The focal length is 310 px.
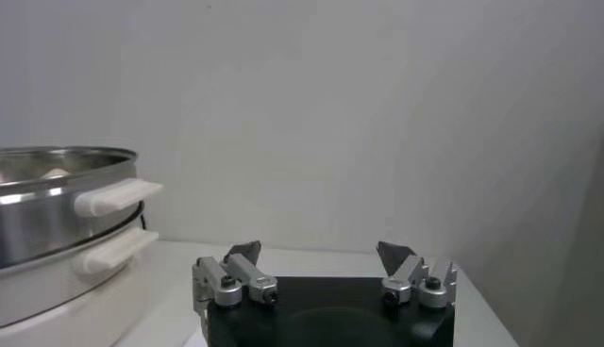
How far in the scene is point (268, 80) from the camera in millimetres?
575

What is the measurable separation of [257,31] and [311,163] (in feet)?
0.849

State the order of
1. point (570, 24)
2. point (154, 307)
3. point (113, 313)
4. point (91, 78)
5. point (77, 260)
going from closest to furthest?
point (77, 260) → point (113, 313) → point (154, 307) → point (570, 24) → point (91, 78)

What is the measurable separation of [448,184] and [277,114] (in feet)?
1.119

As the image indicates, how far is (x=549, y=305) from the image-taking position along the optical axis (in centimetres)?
60.5

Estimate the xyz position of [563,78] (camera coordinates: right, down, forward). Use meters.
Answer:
(0.428, -0.163, 0.514)

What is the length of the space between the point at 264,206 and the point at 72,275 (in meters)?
0.357

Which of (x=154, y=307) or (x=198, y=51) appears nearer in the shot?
(x=154, y=307)

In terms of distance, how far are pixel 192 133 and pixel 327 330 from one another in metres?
0.564

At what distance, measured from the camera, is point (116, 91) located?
0.619m

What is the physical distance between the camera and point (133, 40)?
0.592 meters

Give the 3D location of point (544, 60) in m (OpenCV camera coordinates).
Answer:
(0.394, -0.192, 0.512)

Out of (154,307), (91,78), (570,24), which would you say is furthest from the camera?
(91,78)

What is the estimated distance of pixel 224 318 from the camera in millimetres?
135

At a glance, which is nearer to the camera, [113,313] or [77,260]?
[77,260]

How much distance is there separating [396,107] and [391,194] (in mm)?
162

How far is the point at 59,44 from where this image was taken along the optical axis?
612mm

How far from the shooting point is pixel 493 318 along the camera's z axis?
433mm

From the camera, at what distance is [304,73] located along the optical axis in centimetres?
56.3

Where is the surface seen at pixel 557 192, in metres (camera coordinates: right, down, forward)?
(0.450, 0.028, 0.554)

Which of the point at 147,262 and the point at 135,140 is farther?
the point at 135,140

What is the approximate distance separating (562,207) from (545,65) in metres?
0.254

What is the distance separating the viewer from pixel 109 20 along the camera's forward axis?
590mm
